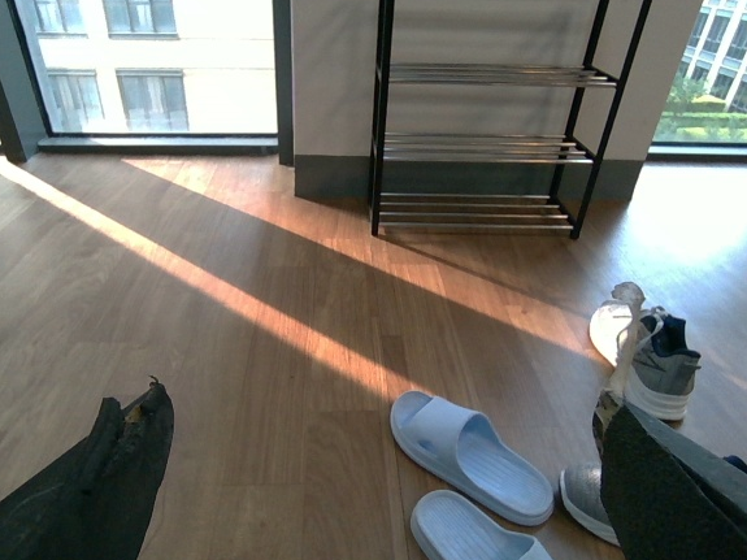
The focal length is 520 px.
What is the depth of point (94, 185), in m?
1.489
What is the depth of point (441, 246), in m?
1.165
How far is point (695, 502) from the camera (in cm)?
7.4
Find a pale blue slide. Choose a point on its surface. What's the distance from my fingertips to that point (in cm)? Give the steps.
Where the fingertips would meet: pixel (377, 403), depth ≈ 10.2 cm
Pale blue slide: pixel (452, 439), depth ≈ 66.6 cm
Ahead = object depth − fingertip depth = 66.6 − 10.2 = 56.4 cm
Right of the fingertips ≈ 14.7 cm
Down from the fingertips ≈ 16.6 cm
Straight-line distance = √(ahead² + right² + down²) = √(56.4² + 14.7² + 16.6²) = 60.6 cm
